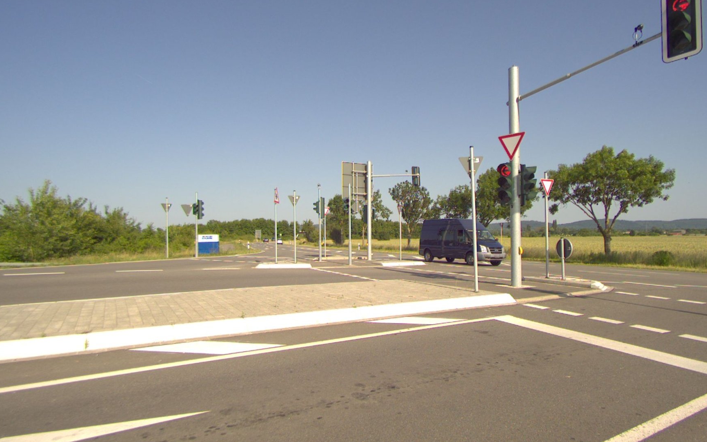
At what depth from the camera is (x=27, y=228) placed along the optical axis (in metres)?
27.0

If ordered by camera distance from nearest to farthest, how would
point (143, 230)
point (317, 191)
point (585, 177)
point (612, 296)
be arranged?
point (612, 296), point (317, 191), point (585, 177), point (143, 230)

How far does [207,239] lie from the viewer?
2914 centimetres

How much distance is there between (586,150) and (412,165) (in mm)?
16869

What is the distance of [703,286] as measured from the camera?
11.5 meters

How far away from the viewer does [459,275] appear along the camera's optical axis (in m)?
13.9

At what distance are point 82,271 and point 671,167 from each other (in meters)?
39.8

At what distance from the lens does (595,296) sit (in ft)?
30.4

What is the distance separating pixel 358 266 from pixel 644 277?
10478 millimetres

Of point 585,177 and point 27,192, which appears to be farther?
point 585,177

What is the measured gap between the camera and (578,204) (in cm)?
3526

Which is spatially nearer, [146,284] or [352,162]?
[146,284]

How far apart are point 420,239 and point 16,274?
19.8 m

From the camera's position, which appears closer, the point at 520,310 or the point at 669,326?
the point at 669,326

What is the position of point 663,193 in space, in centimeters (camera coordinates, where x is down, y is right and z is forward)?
(-217, 2521, 3316)

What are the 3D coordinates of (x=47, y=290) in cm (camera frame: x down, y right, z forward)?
(149, -687, 886)

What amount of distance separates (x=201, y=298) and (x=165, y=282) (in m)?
3.97

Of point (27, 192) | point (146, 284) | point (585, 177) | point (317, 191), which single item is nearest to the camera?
point (146, 284)

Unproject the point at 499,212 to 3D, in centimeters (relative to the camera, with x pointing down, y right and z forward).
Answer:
(-81, 1525, 4246)

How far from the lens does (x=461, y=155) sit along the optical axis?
9.41m

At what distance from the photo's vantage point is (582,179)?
3345 cm

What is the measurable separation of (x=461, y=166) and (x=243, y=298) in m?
5.57

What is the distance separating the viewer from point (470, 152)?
939 centimetres
